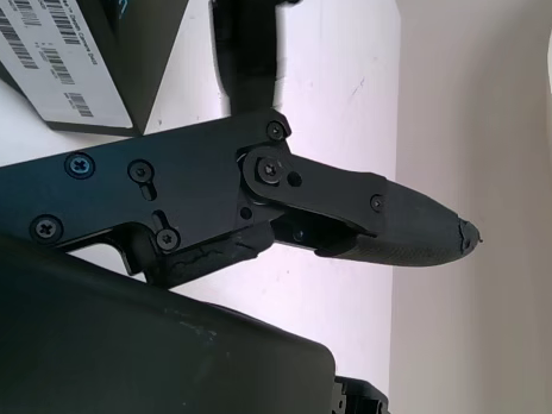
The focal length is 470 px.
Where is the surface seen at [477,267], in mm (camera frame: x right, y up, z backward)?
(275, -82, -620)

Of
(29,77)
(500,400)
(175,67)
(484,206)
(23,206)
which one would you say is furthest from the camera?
(484,206)

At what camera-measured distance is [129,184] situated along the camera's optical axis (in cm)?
7.8

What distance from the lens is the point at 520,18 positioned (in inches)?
31.74

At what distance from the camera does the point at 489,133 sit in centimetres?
71.9

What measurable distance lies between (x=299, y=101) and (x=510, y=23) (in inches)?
22.28

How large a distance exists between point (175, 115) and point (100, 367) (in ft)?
0.834

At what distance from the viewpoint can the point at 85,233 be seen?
0.239 ft

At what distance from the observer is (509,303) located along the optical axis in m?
0.575

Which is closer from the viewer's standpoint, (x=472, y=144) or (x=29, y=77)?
(x=29, y=77)

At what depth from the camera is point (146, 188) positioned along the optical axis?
7.9 cm

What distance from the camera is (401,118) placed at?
0.815 m

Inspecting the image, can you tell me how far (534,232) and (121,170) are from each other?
2.118 ft

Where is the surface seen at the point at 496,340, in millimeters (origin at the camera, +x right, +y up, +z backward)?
(277, -168, -562)

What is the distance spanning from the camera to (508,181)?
2.169 feet

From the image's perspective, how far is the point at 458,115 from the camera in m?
0.763

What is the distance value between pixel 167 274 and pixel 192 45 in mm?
269

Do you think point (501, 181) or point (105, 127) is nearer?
point (105, 127)

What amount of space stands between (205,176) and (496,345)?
58.3 centimetres

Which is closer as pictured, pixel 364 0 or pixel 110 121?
pixel 110 121

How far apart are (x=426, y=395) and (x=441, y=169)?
1.125 feet

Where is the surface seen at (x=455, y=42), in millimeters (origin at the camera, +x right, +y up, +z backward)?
(327, 301, -847)

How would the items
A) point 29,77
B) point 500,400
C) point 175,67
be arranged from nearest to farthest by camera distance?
point 29,77 → point 175,67 → point 500,400
